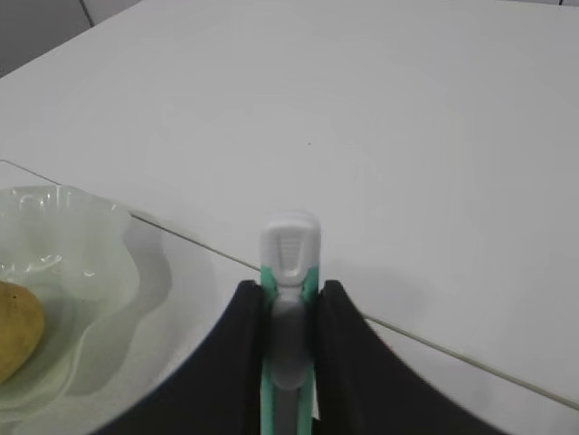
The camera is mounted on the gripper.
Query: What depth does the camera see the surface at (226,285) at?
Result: The surface at (226,285) sits about 34.7cm away.
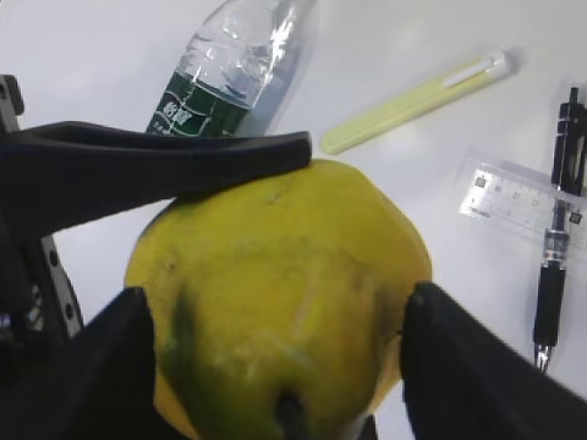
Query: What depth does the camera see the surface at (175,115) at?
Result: The surface at (175,115) sits about 41.1cm away.
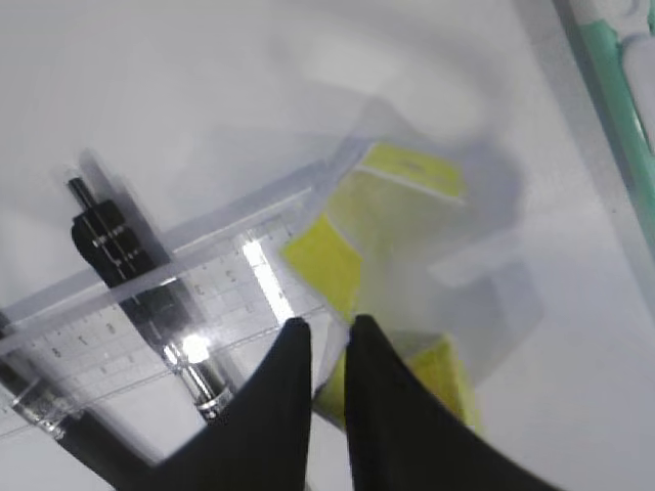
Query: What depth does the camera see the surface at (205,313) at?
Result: The surface at (205,313) sits about 15.0cm away.
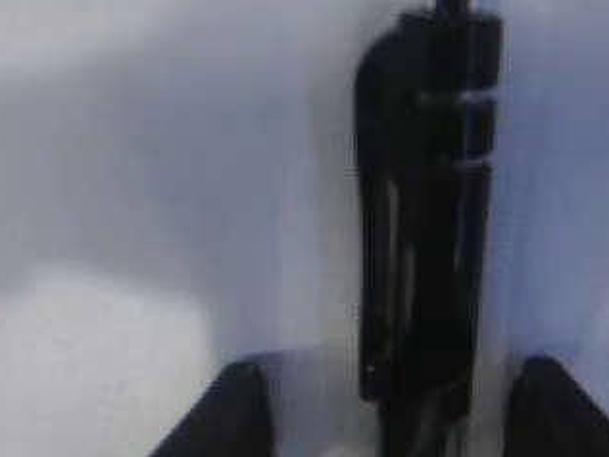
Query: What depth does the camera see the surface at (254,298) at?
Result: The surface at (254,298) sits about 12.1cm away.
